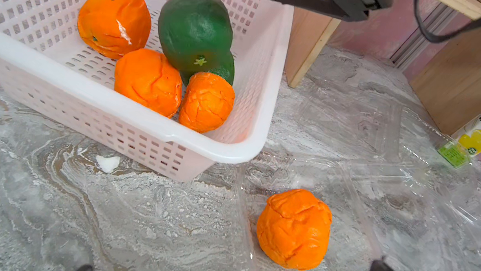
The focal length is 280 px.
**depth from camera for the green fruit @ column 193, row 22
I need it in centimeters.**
25 centimeters

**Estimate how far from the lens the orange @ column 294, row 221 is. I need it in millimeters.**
231 millimeters

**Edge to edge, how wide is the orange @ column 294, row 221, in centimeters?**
6 centimeters

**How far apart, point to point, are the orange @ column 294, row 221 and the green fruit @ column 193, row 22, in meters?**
0.18 meters

